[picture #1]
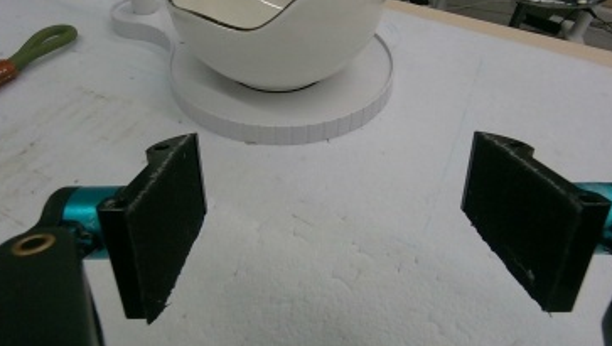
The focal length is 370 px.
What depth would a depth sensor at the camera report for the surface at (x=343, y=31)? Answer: The distance from the camera to the surface at (x=343, y=31) comes out to 7.7 inches.
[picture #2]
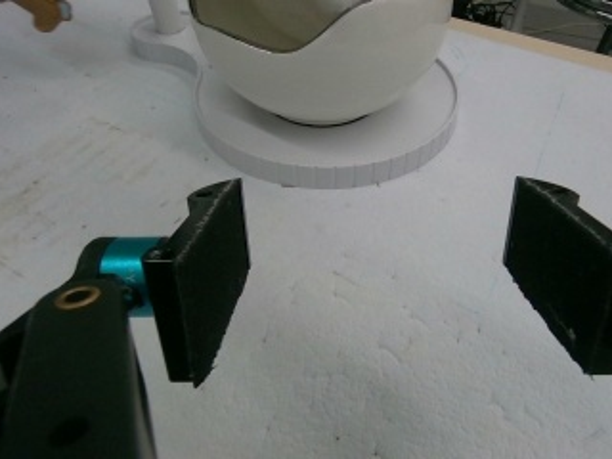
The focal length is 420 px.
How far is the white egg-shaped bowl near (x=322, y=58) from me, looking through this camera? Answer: From where the picture was taken, the white egg-shaped bowl near (x=322, y=58) is about 6.9 inches away.
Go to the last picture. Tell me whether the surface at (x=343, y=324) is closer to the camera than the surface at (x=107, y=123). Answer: Yes.
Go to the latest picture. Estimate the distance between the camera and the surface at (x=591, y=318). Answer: The distance between the lens and the surface at (x=591, y=318) is 2.9 inches.
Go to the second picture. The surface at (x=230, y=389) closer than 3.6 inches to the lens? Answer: No.
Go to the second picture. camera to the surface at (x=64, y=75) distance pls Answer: The z-distance from the camera to the surface at (x=64, y=75) is 12.2 inches.
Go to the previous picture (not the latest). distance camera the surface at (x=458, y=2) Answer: The distance between the lens and the surface at (x=458, y=2) is 76.6 inches.
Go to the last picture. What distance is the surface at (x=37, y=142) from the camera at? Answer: As far as I can tell, the surface at (x=37, y=142) is 10.2 inches from the camera.
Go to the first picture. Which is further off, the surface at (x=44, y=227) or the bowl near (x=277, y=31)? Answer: Between the surface at (x=44, y=227) and the bowl near (x=277, y=31), the more distant from the lens is the bowl near (x=277, y=31).
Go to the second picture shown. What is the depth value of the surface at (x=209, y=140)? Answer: The surface at (x=209, y=140) is at a depth of 9.7 inches.
